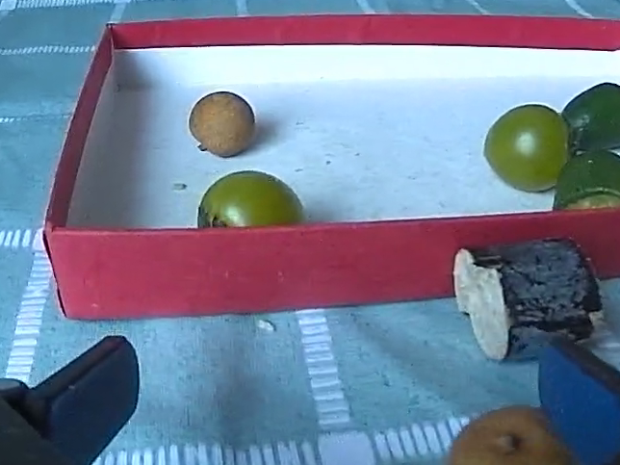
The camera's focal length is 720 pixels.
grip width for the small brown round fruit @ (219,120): 0.027 metres
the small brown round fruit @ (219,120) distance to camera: 0.289 metres
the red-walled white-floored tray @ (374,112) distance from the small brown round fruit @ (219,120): 0.084 metres
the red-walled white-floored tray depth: 0.342 metres
